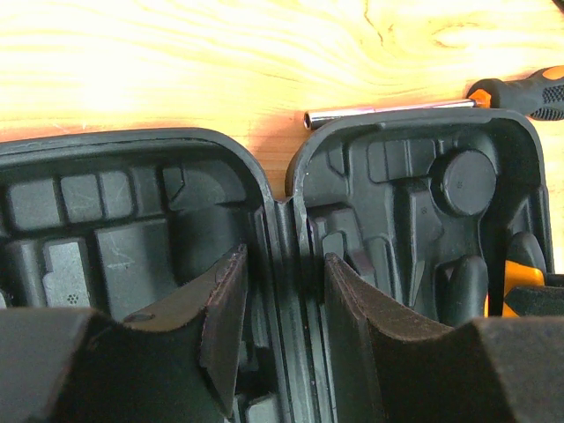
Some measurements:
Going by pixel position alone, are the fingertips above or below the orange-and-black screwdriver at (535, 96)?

below

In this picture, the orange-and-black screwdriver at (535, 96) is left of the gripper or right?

right

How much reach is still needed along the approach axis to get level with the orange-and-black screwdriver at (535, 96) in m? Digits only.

0.091

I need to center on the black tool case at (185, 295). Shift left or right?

left

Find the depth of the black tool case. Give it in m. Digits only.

0.091

